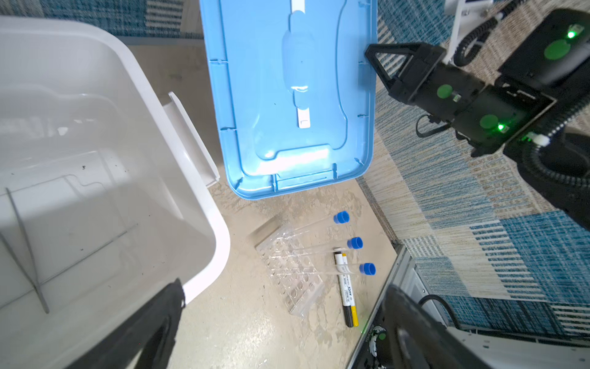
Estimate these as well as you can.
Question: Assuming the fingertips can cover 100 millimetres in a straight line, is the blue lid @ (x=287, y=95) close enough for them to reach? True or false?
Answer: false

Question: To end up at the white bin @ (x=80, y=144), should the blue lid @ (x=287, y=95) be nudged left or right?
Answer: left

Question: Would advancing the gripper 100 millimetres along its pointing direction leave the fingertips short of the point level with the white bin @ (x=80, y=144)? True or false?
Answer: true

